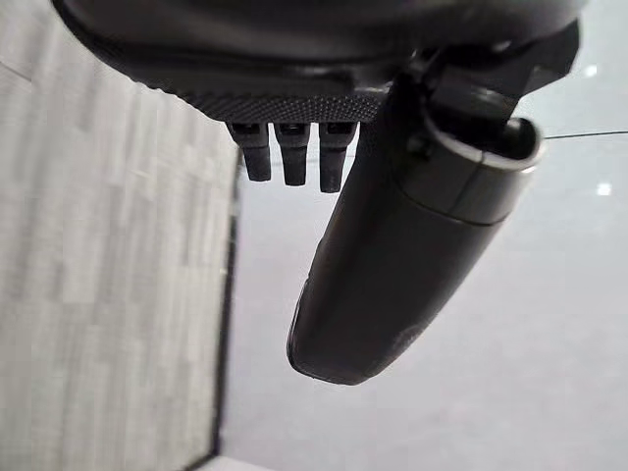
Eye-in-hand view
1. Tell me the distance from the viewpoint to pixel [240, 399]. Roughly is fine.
Pixel [240, 399] sits about 111 centimetres away.
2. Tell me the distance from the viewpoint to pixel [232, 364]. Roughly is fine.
Pixel [232, 364] sits about 116 centimetres away.
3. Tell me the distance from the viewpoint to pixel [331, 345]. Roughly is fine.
Pixel [331, 345] sits about 11 centimetres away.
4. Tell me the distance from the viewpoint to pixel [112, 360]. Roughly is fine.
Pixel [112, 360] sits about 80 centimetres away.
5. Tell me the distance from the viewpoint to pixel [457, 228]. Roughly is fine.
Pixel [457, 228] sits about 6 centimetres away.
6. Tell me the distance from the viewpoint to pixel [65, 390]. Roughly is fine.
Pixel [65, 390] sits about 69 centimetres away.
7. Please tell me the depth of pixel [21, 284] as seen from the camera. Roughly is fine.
Depth: 60 centimetres.
